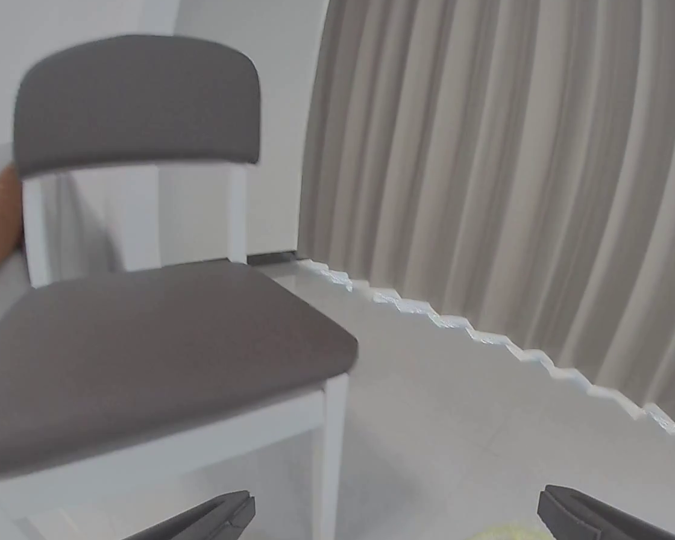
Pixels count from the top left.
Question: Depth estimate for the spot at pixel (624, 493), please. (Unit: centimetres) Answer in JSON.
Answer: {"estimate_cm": 49}

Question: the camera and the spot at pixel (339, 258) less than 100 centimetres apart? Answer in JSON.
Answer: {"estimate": false}

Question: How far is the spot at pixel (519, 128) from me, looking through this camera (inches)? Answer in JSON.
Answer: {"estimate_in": 50}

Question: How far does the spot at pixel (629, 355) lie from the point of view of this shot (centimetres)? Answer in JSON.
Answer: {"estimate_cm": 91}

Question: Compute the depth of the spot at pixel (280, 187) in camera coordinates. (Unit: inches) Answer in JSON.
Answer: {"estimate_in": 82}

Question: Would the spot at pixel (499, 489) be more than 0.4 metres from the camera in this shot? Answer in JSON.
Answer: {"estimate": true}

